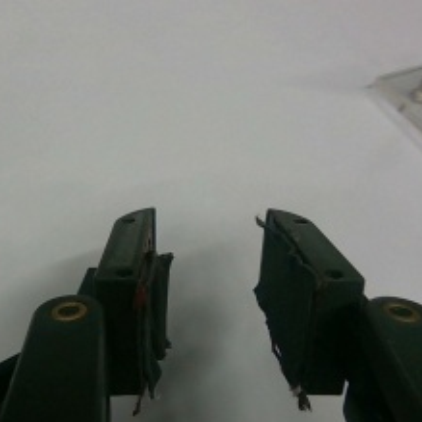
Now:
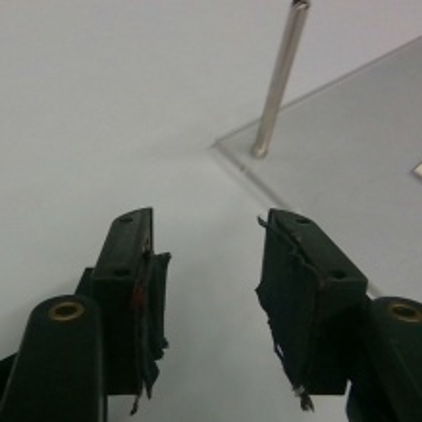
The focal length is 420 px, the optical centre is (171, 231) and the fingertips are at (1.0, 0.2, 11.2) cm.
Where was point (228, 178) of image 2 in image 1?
[384, 117]
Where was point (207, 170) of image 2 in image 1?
[363, 107]
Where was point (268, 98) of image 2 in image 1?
out of view
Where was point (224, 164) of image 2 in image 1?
[381, 104]
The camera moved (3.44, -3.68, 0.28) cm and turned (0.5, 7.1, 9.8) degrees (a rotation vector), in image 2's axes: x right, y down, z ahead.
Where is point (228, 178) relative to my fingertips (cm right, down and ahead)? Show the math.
Same point in image 1: (384, 117)
Lens distortion: small
Corrected for the turn = (384, 117) rotated by (-0.5, -7.1, -9.8) degrees = (301, 98)
Shift in y = 98 − 178 = -80 px
Pixels from centre = 98 − 231 = -133 px
Depth = (focal length × move down − pixels from centre × move ahead) ÷ shift = (420 × (-3.68) − (-133) × 0.28) ÷ (-80) = (-1545.6 − (-37.24)) ÷ (-80) = -1508.36 ÷ (-80) = 18.9 cm
Right of the camera = (x − centre x) × depth ÷ focal length = (228 − 171) × 18.9 ÷ 420 = 2.6 cm
Down from the camera = (y − centre y) × depth ÷ focal length = (178 − 231) × 18.9 ÷ 420 = -2.4 cm
From the fingertips = (right, down, depth) − fingertips = (2.6, -2.4, 18.9) − (1.0, 0.2, 11.2) = (1.6, -2.6, 7.7) cm
Between the fingers? no
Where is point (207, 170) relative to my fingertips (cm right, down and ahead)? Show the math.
Same point in image 1: (363, 107)
Lens distortion: small
Corrected for the turn = (363, 107) rotated by (-0.5, -7.1, -9.8) degrees = (281, 91)
Shift in y = 91 − 170 = -79 px
Pixels from centre = 91 − 231 = -140 px
Depth = (focal length × move down − pixels from centre × move ahead) ÷ shift = (420 × (-3.68) − (-140) × 0.28) ÷ (-79) = (-1545.6 − (-39.2)) ÷ (-79) = -1506.4 ÷ (-79) = 19.1 cm
Right of the camera = (x − centre x) × depth ÷ focal length = (207 − 171) × 19.1 ÷ 420 = 1.6 cm
Down from the camera = (y − centre y) × depth ÷ focal length = (170 − 231) × 19.1 ÷ 420 = -2.8 cm
From the fingertips = (right, down, depth) − fingertips = (1.6, -2.8, 19.1) − (1.0, 0.2, 11.2) = (0.6, -3.0, 7.9) cm
Between the fingers? no
